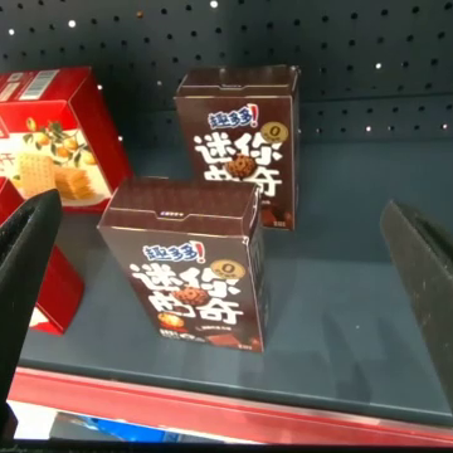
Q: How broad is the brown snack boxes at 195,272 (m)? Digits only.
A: 0.088
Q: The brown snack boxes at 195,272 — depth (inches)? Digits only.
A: 10.0
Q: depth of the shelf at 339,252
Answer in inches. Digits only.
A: 14.9
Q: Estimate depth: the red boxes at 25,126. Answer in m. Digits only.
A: 0.372
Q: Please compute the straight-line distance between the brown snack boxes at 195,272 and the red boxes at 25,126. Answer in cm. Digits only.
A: 22.7
